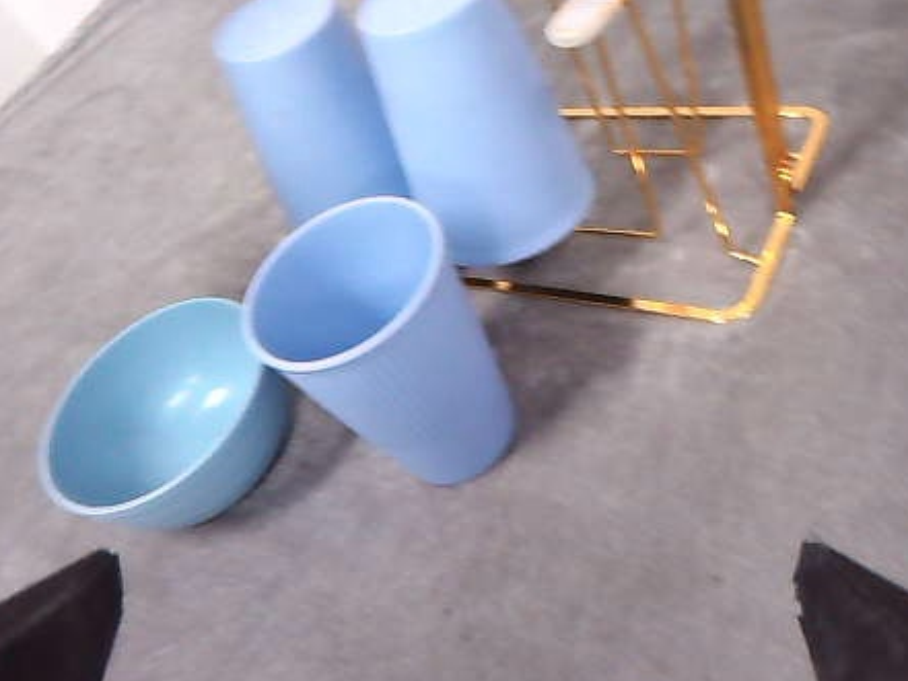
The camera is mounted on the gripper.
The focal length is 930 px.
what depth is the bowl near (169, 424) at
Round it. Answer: 48 cm from the camera.
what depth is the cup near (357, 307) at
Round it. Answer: 39 cm from the camera.
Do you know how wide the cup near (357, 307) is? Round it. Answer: That'd be about 7 cm.
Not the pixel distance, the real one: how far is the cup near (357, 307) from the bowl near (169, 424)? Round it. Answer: It comes to 15 cm.
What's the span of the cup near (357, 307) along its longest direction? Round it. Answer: Around 12 cm long.
